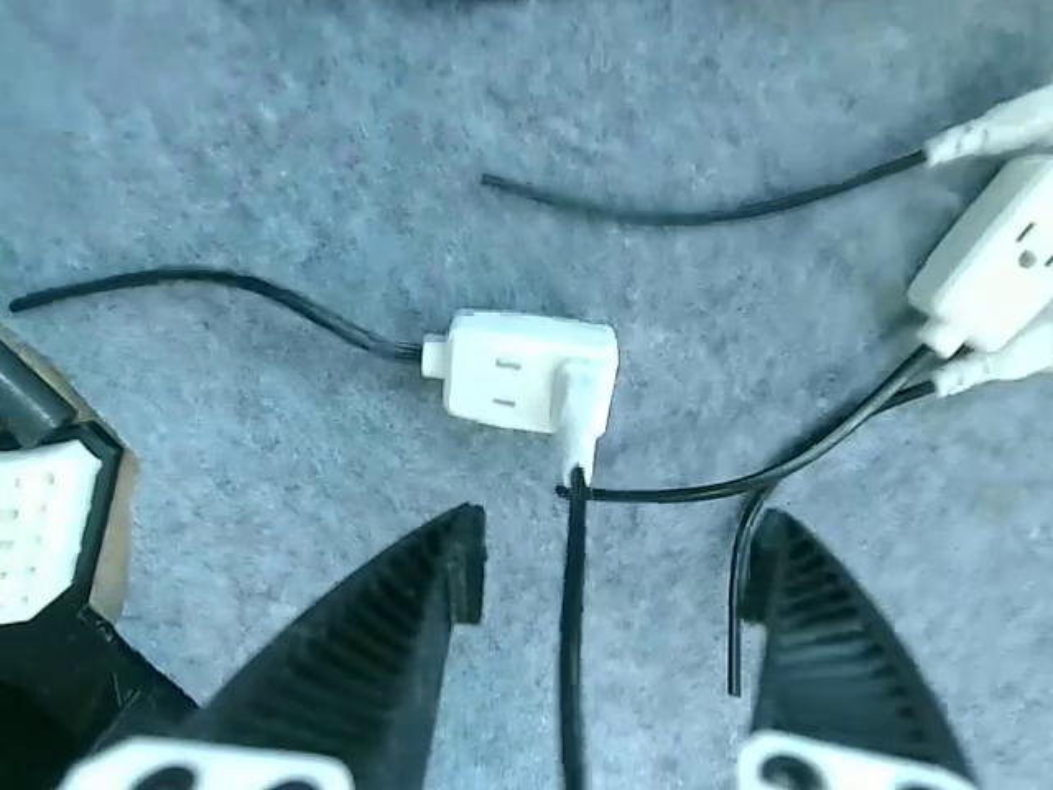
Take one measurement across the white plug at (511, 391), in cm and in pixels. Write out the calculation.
Physical size ≈ 4.7 cm
Opposite edges: (445, 381), (609, 406)
Size in pixels = √((609 - 445)² + (406 - 381)²) = 166 px
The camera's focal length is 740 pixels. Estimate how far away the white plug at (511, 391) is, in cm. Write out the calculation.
Depth = focal length · physical size / size in pixels = 740 · 4.7 / 166 = 21.0 cm
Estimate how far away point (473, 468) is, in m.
0.238
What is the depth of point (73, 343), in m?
0.223
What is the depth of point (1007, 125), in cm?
19.9
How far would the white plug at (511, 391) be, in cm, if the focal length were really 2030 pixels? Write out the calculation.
Depth = focal length · physical size / size in pixels = 2030 · 4.7 / 166 = 57.5 cm
